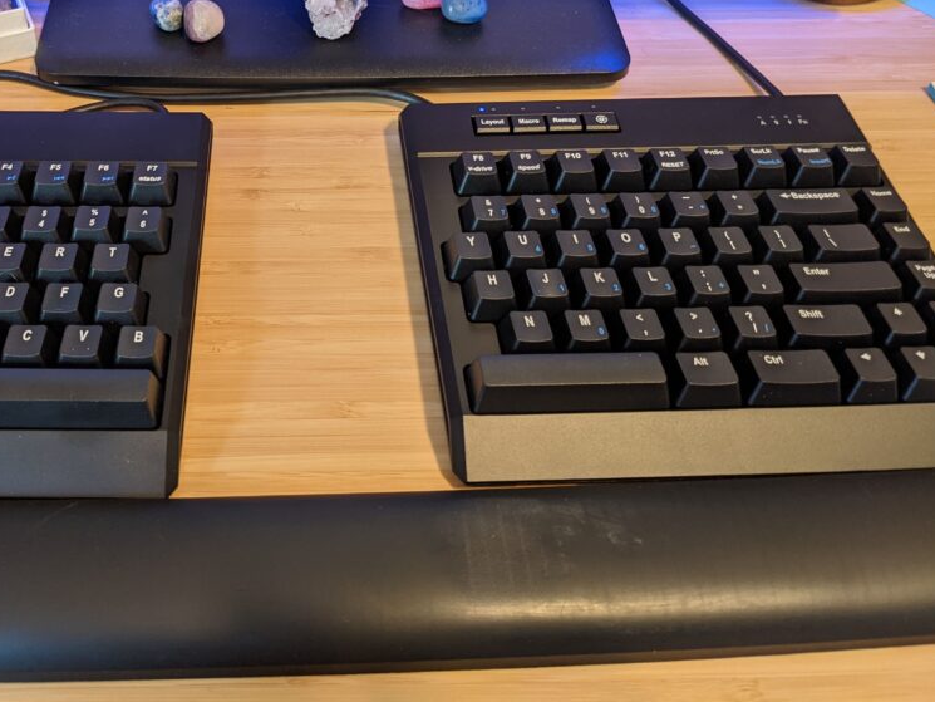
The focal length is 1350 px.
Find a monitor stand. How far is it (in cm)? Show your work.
Pixel: (279, 27)
Opposite edges: (48, 11), (609, 6)
Size in pixels = sqrt((609 - 48)^2 + (11 - 6)^2) = 561 px
True size: about 25.5 cm
Distance = focal length * true size / size in pixels = 1350 * 25.5 / 561 = 61.4 cm
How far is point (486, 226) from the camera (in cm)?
50.8
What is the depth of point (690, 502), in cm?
45.3
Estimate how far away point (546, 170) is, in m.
0.524
